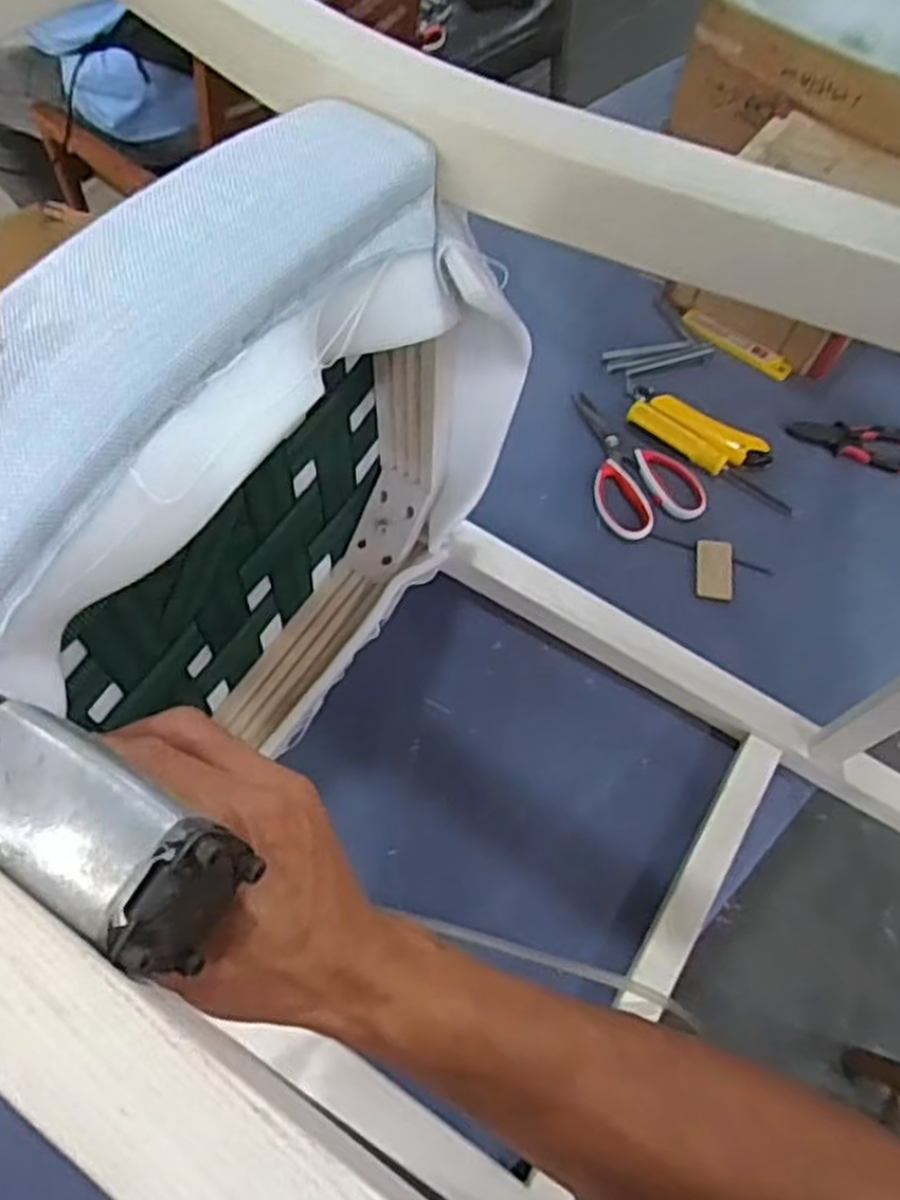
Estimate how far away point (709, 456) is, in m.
0.859
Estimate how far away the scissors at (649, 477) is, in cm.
86.7
